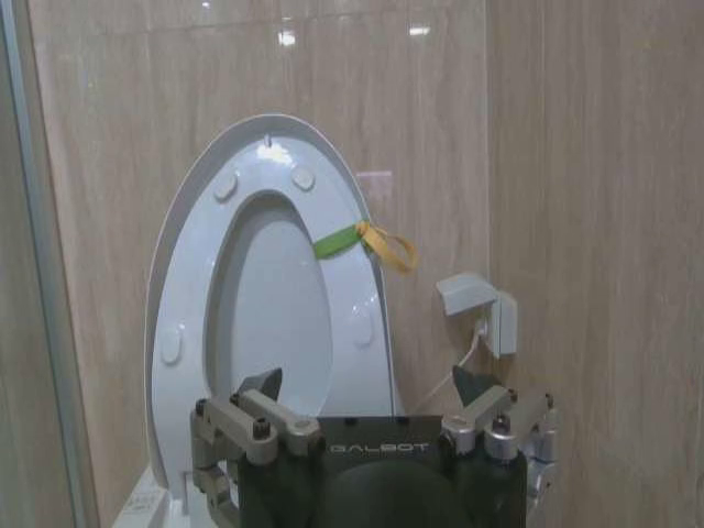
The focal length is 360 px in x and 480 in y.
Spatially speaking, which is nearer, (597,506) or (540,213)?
(597,506)

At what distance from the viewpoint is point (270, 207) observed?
1.990 feet

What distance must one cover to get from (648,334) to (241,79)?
2.808ft

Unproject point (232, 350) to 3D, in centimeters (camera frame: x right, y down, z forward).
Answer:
(-20.7, 10.4, 61.3)

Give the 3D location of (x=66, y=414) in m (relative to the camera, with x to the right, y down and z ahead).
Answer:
(-0.731, 0.278, 0.905)

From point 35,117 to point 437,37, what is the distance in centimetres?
95.8

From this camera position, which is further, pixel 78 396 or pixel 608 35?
pixel 78 396

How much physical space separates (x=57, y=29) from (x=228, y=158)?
1.941 ft

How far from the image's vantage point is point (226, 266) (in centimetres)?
59.3

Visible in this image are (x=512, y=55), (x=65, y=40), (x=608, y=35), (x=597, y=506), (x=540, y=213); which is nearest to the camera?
(x=608, y=35)

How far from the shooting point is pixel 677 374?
397mm

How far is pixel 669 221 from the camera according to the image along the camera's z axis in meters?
0.399

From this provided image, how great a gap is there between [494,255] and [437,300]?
0.163 meters

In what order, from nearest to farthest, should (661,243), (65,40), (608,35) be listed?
1. (661,243)
2. (608,35)
3. (65,40)

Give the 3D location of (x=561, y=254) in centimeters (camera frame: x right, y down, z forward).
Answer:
(35.4, -1.9, 60.1)

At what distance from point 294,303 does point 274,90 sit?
0.446m

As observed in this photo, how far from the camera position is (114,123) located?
0.855 metres

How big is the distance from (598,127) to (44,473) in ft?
4.280

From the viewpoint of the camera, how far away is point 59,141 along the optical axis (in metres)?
0.861

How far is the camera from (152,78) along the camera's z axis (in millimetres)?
845

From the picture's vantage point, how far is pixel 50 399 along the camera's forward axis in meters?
0.895

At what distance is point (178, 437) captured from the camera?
554 mm

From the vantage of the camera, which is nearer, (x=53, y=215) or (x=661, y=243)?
(x=661, y=243)
